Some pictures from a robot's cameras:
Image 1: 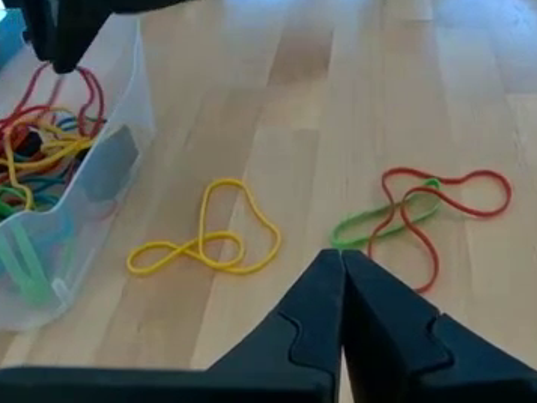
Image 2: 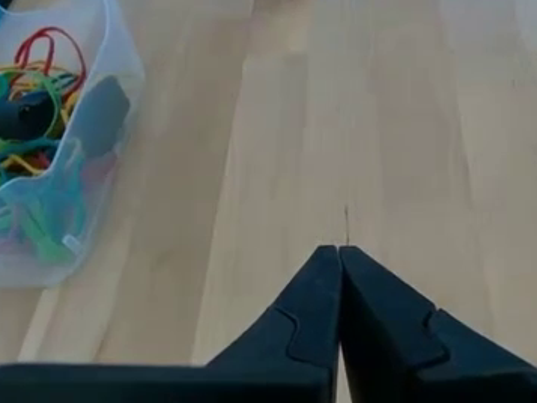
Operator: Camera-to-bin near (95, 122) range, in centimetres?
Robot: Its depth is about 28.9 centimeters.
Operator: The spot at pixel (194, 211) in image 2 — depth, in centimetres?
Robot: The camera is 27.8 centimeters from the spot at pixel (194, 211) in image 2.
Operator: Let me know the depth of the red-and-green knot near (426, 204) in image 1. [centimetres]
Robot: Roughly 29.1 centimeters.
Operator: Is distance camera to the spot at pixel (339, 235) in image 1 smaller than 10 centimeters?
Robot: No
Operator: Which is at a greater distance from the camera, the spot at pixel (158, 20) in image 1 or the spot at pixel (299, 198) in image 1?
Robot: I'd go with the spot at pixel (158, 20) in image 1.
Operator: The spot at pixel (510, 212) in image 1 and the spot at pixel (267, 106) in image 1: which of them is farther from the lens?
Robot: The spot at pixel (267, 106) in image 1 is further away.
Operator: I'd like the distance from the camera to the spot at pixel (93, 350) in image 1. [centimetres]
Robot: Estimated at 24.3 centimeters.
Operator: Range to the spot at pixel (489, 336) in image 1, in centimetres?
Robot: Somewhere near 23.3 centimeters.
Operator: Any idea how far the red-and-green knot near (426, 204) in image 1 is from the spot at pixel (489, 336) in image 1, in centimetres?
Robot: ~8.7 centimeters
